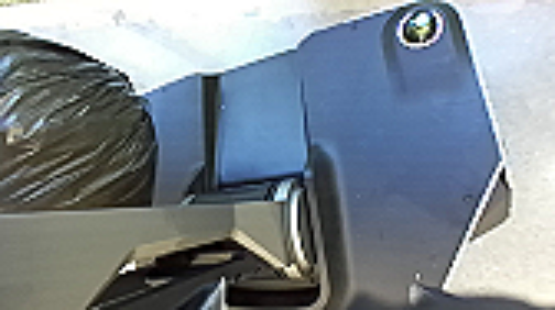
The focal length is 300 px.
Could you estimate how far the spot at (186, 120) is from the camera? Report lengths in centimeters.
54.0 centimeters
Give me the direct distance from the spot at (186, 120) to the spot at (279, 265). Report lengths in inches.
12.9 inches
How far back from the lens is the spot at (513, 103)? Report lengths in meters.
0.568 meters
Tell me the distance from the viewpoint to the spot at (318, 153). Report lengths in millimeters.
414 millimeters
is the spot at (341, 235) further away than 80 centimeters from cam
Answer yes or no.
no
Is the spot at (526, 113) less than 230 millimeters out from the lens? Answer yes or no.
no
